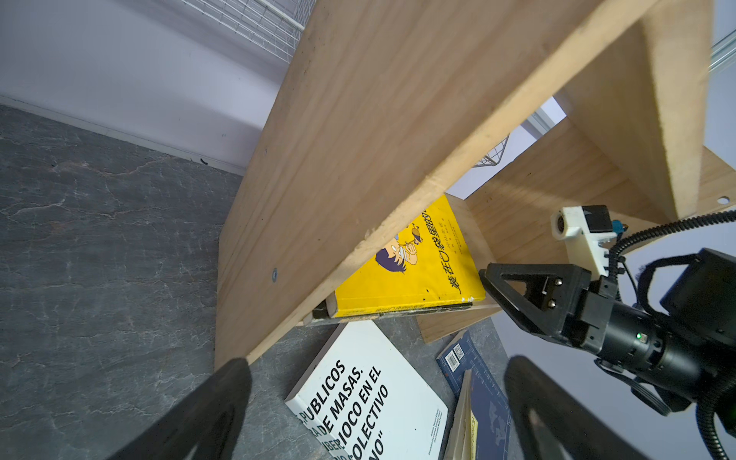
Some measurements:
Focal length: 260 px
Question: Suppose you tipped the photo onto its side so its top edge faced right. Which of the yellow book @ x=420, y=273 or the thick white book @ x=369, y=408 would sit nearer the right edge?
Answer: The yellow book.

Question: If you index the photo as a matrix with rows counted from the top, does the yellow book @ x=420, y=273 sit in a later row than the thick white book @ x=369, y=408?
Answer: No.

